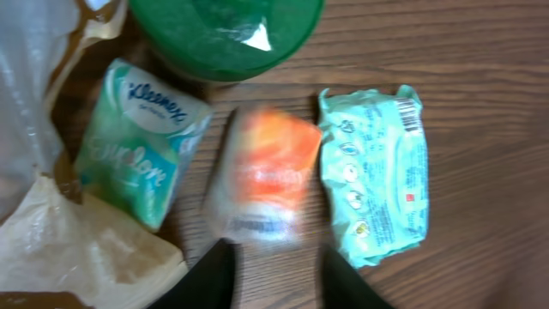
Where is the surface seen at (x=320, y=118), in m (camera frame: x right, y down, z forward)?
(0.029, -0.024, 0.180)

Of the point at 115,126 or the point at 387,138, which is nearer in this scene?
the point at 115,126

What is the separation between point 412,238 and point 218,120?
0.509ft

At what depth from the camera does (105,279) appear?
0.364 ft

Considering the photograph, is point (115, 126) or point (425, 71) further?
point (425, 71)

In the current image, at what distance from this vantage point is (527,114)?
0.260 metres

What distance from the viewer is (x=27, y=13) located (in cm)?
8.9

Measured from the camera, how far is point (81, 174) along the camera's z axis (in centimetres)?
12.8

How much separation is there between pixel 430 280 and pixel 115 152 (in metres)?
0.278

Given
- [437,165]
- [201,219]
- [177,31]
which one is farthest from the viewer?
[437,165]

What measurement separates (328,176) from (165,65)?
0.396 ft

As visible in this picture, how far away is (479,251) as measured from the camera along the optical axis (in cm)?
27.1

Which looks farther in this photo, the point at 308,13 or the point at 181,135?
the point at 181,135

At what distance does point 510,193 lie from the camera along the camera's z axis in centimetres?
27.2

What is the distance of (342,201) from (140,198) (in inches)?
4.80

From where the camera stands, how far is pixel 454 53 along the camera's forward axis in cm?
22.1

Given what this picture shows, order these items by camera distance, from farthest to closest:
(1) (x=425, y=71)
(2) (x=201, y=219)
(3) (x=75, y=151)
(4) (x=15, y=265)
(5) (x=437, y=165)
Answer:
(5) (x=437, y=165) → (1) (x=425, y=71) → (2) (x=201, y=219) → (3) (x=75, y=151) → (4) (x=15, y=265)

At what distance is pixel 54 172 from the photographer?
3.85 inches

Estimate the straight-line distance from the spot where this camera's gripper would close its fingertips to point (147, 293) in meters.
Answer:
0.073

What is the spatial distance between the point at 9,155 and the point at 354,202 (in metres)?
0.174

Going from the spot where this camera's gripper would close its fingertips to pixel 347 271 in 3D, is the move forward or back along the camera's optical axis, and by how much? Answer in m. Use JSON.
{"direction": "back", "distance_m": 0.025}

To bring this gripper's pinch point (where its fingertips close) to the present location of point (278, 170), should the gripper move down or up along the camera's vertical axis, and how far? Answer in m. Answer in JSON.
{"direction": "up", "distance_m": 0.025}

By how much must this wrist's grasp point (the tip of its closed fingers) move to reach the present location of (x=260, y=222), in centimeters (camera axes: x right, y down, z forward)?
(-0.8, 0.4, 6.3)

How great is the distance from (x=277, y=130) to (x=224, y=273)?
0.092 metres

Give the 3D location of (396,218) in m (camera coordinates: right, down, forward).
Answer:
(0.084, 0.043, 0.192)

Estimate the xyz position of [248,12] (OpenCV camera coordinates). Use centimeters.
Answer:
(-0.9, -4.5, 8.6)

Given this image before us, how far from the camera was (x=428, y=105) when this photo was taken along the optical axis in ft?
0.726
